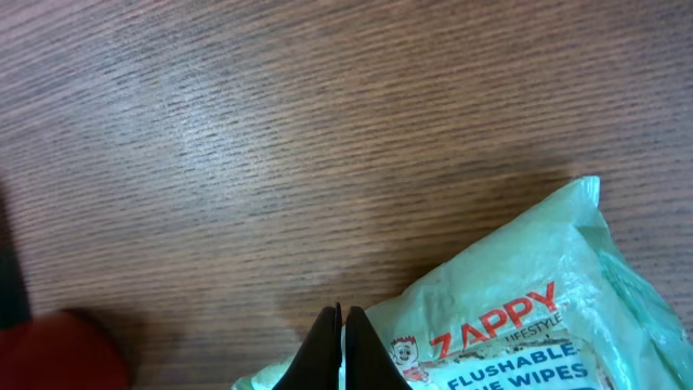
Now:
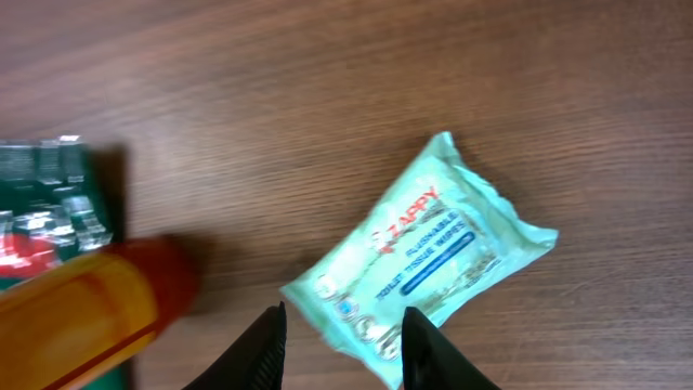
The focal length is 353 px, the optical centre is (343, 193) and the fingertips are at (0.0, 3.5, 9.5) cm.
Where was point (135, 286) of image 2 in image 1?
out of view
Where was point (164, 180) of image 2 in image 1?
[62, 231]
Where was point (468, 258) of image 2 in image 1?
out of view
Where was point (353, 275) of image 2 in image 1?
out of view
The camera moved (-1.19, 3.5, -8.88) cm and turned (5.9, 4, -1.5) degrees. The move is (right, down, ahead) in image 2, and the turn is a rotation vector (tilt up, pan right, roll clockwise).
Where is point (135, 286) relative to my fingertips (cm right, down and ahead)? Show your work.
Same point in image 1: out of view, so can't triangulate
Depth: about 17.7 cm
Right of the camera = (x - centre x) * depth / focal length = (135 - 343) * 17.7 / 353 = -10.4 cm
Down from the camera = (y - centre y) * depth / focal length = (286 - 193) * 17.7 / 353 = 4.7 cm
From the fingertips = (right, down, depth) - fingertips = (-10.4, 4.7, 17.7) - (0.0, 3.5, 9.5) = (-10.4, 1.2, 8.2) cm
Between the fingers? no
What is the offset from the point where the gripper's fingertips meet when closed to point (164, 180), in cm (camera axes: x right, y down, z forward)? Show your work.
Same point in image 1: (62, 231)
Lens distortion: small
Corrected for the turn = (62, 231) rotated by (-5.9, -4, 1.5) degrees = (13, 264)
Parallax in x = 13 - 164 = -151 px
Pixels from centre = 13 - 343 = -330 px
Depth = (focal length * move right - pixels from centre * move ahead) / parallax = (353 * (-1.19) - (-330) * (-8.88)) / (-151) = (-420.07 - 2930.4) / (-151) = -3350.47 / (-151) = 22.2 cm
Right of the camera = (x - centre x) * depth / focal length = (164 - 343) * 22.2 / 353 = -11.3 cm
Down from the camera = (y - centre y) * depth / focal length = (180 - 193) * 22.2 / 353 = -0.8 cm
From the fingertips = (right, down, depth) - fingertips = (-11.3, -0.8, 22.2) - (0.0, 3.5, 9.5) = (-11.3, -4.3, 12.7) cm
Between the fingers? no
